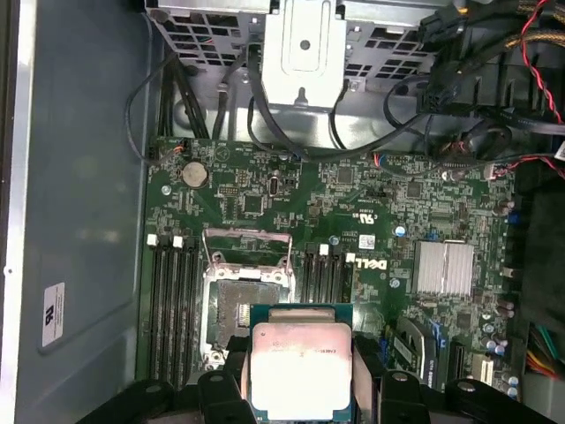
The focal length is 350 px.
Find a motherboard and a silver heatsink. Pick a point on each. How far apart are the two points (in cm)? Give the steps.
Motherboard: at (407, 249), depth ≈ 29.2 cm
Silver heatsink: at (444, 264), depth ≈ 28.4 cm
Difference across the image ≈ 3.0 cm
Depth difference = 29.2 − 28.4 = 0.8 cm
Total distance = √(difference across the image² + depth difference²) = √(3.0² + 0.8²) = 3.1 cm
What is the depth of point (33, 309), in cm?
16.4
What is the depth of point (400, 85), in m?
0.28
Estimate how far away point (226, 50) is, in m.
0.26
